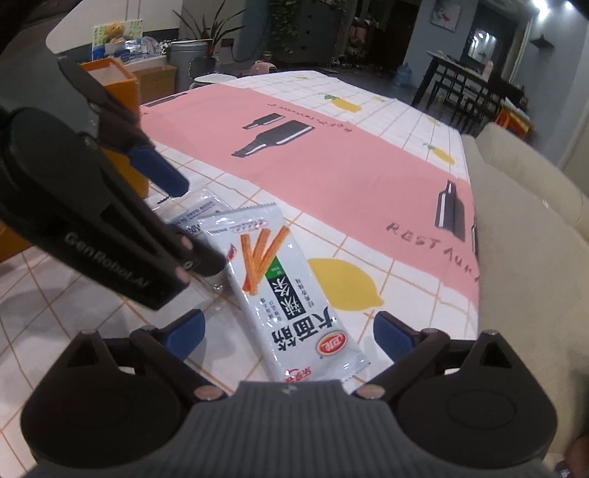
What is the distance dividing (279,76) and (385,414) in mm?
814

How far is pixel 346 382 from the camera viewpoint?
0.494 ft

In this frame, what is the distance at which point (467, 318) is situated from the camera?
0.196 m

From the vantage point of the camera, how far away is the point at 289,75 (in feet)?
2.271

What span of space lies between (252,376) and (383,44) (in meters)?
5.690

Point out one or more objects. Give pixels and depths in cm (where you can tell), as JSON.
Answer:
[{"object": "snack packet", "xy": [290, 294], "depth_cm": 16.7}, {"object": "box", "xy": [122, 79]}]

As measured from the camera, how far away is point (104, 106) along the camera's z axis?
111 millimetres

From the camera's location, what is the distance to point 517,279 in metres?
0.256

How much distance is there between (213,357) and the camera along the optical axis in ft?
0.486

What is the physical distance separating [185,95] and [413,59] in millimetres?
4761

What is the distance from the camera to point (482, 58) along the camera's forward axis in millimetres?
2852

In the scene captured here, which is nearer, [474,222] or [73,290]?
[73,290]

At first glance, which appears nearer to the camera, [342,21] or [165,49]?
[165,49]

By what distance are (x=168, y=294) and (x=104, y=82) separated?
0.361 m

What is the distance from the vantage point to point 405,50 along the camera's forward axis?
3.611 meters

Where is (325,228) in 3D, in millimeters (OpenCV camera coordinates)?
(31, -19, 245)

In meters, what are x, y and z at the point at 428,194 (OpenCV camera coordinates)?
(0.185, -0.073, 0.330)
